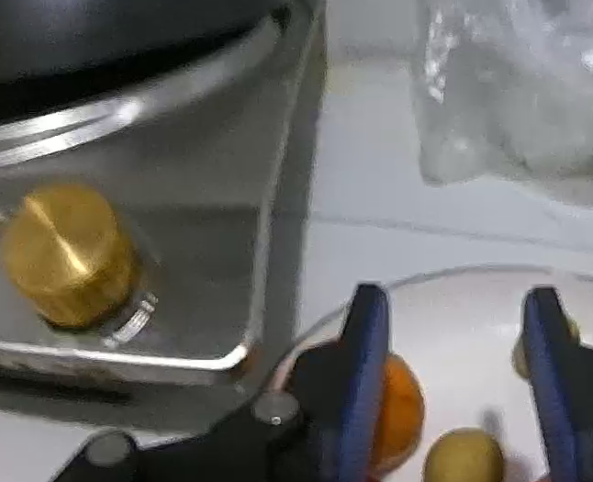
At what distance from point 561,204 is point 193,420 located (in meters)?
0.24

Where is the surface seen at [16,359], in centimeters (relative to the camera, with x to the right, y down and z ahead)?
(-9.2, 3.9, 16.2)

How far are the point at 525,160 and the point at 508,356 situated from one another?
6.58 inches

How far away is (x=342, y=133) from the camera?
1.296 feet

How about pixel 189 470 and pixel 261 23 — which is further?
pixel 261 23

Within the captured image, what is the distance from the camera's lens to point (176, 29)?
11.05 inches

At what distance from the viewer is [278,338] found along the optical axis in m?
0.24

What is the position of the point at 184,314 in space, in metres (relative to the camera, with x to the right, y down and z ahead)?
(-0.033, 0.022, 0.163)

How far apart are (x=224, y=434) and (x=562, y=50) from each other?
249 millimetres

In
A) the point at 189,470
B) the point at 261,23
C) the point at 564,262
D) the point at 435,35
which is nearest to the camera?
the point at 189,470

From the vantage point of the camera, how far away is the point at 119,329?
0.526 feet

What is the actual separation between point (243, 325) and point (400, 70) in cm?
39.8

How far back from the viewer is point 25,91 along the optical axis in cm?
24.9

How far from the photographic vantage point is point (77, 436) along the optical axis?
20.7 centimetres

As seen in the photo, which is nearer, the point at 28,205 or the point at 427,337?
the point at 28,205

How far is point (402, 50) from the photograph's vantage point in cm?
52.9

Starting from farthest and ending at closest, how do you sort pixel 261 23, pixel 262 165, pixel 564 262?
1. pixel 261 23
2. pixel 564 262
3. pixel 262 165

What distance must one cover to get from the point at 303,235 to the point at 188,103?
9.6cm

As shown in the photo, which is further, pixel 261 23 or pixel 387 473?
pixel 261 23

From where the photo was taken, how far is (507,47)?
262 millimetres

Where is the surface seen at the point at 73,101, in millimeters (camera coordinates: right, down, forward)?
(-105, -58, 238)

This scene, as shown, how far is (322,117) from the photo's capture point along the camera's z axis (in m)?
0.42

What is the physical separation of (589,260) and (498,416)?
0.389 feet
